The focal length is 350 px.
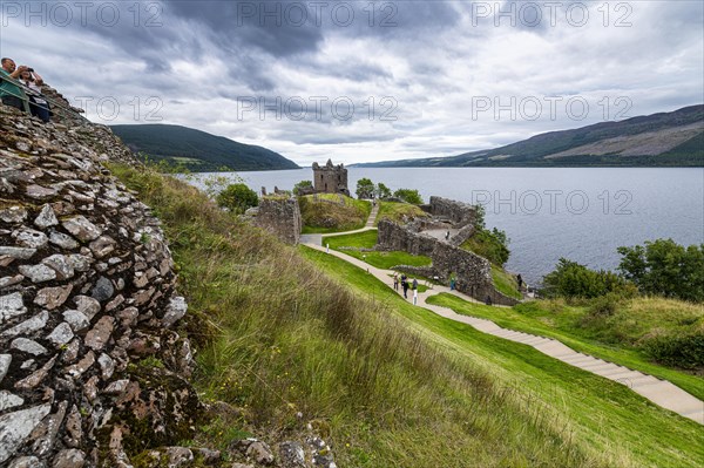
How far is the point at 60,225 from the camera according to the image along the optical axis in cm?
334

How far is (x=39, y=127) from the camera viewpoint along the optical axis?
8.07m

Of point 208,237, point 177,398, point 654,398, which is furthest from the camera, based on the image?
point 654,398

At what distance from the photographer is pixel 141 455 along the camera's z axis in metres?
2.67

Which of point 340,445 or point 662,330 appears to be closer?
point 340,445

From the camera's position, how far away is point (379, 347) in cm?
579

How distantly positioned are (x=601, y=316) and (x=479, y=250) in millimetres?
27434

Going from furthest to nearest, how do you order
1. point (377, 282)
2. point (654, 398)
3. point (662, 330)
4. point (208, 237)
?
point (377, 282) > point (662, 330) > point (654, 398) > point (208, 237)

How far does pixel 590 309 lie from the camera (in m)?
22.7

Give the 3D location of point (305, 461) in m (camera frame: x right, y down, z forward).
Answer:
(-0.43, 2.09, 3.20)

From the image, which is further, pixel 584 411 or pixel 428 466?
pixel 584 411

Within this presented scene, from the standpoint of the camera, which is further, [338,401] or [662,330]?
[662,330]

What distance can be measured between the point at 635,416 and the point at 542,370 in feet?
11.0

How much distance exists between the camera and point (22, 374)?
7.53ft

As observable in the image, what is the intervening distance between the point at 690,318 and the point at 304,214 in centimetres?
4434

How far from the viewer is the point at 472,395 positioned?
6.06 metres

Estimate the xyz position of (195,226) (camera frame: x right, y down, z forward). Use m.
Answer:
(-3.30, -0.15, 7.34)

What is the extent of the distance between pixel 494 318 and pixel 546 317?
5.31 m

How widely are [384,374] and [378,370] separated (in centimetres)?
10

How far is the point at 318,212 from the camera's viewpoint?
53812 millimetres

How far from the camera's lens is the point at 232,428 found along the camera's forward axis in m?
3.23

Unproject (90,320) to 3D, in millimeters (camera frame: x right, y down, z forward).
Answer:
(-2254, 749, 3010)

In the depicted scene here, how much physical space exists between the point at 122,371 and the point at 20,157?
2971 millimetres
